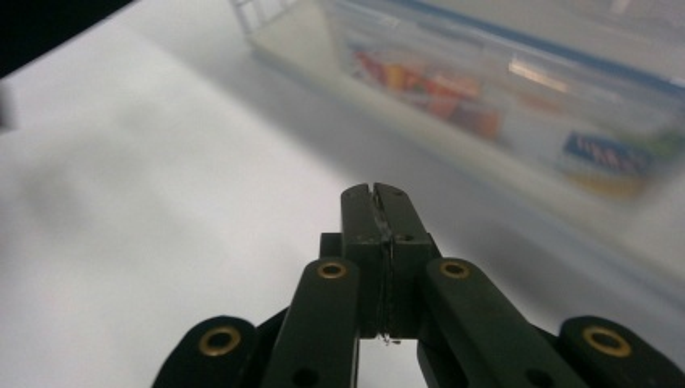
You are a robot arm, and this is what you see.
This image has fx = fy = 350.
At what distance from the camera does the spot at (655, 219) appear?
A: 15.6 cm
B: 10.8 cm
A
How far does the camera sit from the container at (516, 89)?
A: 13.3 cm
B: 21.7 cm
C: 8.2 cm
B
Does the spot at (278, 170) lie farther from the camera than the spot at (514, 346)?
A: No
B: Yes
B
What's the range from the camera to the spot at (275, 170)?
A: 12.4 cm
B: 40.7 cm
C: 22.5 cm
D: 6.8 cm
C
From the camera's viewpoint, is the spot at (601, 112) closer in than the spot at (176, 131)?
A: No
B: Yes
B
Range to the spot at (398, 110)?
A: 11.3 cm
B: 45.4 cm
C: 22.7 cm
C
